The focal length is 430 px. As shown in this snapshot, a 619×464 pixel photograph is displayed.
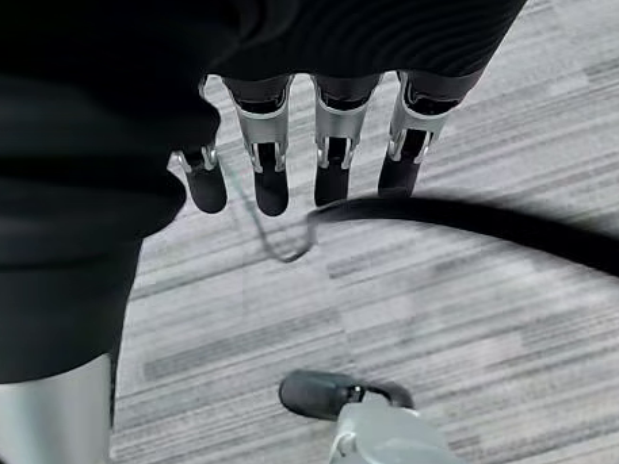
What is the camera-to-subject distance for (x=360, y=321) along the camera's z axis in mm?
584

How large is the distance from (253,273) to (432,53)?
1.753ft

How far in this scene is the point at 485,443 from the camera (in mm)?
552

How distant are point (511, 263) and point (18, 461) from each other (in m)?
0.612

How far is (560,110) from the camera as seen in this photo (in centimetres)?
63.0

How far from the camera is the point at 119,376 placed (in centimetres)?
58.9

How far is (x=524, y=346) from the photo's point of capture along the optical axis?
569mm

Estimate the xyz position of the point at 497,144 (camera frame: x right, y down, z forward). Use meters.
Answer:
(0.270, -0.124, 0.629)

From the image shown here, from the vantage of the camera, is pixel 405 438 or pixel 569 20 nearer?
pixel 405 438

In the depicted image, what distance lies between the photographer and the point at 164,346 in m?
0.591

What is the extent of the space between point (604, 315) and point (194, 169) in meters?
0.609

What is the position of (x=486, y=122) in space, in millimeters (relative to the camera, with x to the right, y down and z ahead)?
(256, -156, 637)

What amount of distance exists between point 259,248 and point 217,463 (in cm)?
30.1

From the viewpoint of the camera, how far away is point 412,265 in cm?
59.3

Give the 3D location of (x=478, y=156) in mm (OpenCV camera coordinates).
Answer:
(243, -107, 629)

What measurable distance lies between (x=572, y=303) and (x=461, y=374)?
176 millimetres

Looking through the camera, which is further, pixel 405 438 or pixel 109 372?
pixel 405 438

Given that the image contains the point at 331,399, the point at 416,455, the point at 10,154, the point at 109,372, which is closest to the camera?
the point at 10,154

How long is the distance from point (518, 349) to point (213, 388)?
420 millimetres

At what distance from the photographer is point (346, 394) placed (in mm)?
540

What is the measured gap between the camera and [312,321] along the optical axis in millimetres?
585

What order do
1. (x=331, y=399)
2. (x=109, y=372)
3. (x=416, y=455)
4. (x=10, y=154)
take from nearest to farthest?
(x=10, y=154), (x=109, y=372), (x=416, y=455), (x=331, y=399)

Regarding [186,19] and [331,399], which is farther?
[331,399]
